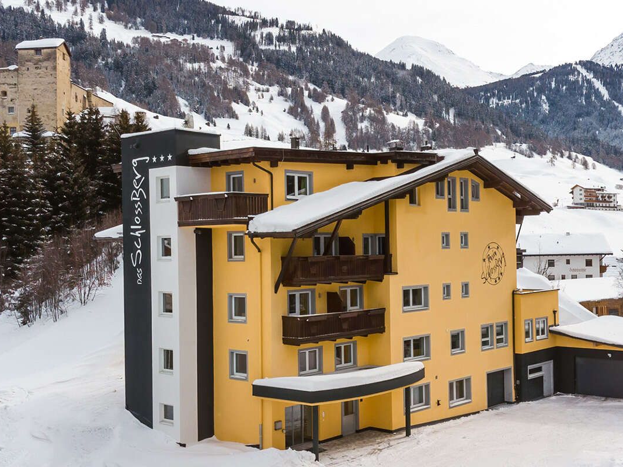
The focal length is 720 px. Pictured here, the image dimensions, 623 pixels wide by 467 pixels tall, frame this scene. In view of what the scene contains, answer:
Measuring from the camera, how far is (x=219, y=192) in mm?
23751

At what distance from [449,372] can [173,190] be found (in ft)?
39.9

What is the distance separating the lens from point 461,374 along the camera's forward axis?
27642 millimetres

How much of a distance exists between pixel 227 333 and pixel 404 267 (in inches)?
263

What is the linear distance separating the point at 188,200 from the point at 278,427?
7.85 metres

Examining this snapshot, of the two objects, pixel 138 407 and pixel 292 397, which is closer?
pixel 292 397

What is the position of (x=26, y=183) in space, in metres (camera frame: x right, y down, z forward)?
(-17.45, -3.07, 45.60)

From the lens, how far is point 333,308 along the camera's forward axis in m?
25.0

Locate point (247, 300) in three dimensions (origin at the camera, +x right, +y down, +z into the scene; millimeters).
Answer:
(-2060, 2161, 23552)

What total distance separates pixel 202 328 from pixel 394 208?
7.76m

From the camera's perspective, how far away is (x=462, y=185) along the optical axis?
28489mm

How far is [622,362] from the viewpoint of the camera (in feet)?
97.7

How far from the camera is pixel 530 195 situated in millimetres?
30638

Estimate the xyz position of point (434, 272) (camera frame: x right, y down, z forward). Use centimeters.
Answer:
(463, 148, 2689)

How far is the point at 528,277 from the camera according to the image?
40.3 m

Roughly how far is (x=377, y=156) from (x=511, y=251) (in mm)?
8570

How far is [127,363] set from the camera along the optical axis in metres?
26.4

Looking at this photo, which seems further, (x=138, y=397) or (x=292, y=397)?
(x=138, y=397)

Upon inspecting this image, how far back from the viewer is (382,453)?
22700mm

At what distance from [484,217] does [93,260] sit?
2525cm
